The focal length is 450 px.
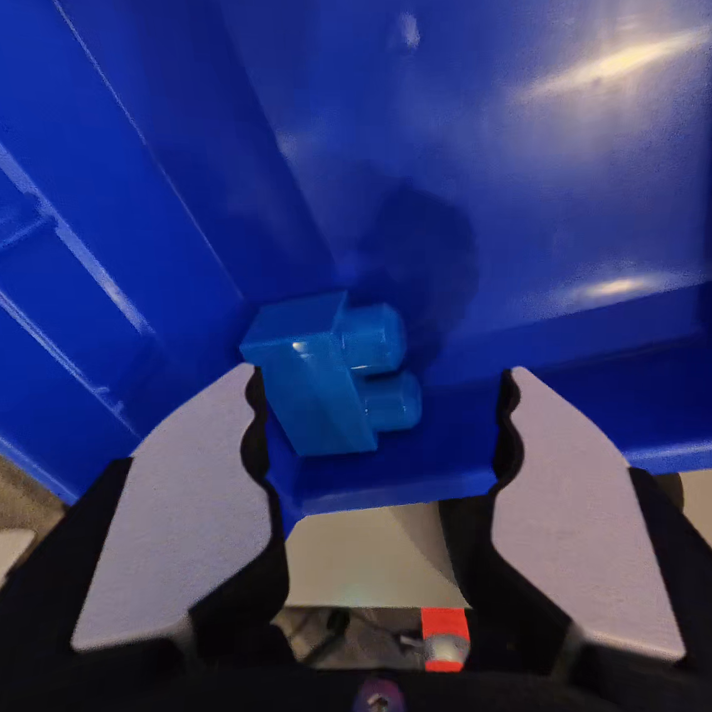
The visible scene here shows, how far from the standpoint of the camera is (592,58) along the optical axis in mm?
130

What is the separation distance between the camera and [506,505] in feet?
0.25

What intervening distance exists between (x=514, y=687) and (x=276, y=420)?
0.16 meters

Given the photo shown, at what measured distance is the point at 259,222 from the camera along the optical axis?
17.6 cm

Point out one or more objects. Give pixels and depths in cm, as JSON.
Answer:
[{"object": "blue bin", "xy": [429, 63], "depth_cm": 13.8}]

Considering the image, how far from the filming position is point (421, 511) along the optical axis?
27.1 cm

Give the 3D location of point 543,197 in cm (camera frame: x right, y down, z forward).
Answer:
(6.4, -5.2, 15.2)

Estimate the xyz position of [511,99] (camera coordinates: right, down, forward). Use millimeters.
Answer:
(47, -75, 139)

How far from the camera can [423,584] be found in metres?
0.33

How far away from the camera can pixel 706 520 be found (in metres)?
0.23

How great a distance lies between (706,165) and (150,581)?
7.14 inches

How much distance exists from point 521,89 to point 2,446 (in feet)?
0.56

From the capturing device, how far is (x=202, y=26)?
144mm

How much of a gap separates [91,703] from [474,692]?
0.04m

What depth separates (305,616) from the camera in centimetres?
202.6
